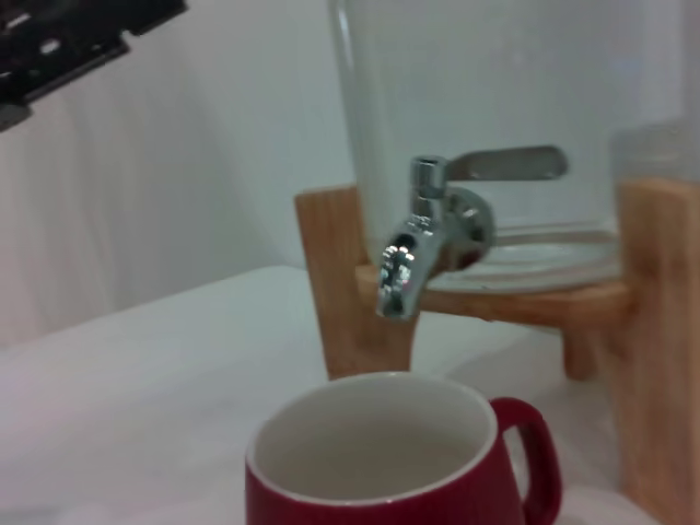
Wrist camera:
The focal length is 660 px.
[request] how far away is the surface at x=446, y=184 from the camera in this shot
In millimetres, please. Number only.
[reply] 250
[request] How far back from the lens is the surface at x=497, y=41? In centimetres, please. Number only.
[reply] 24.7
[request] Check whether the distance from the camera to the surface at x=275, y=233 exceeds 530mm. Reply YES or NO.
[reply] YES
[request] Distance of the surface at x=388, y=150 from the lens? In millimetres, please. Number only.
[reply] 277
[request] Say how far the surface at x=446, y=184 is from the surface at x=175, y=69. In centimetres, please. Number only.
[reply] 60.6
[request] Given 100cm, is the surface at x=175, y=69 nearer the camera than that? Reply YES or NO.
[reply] YES
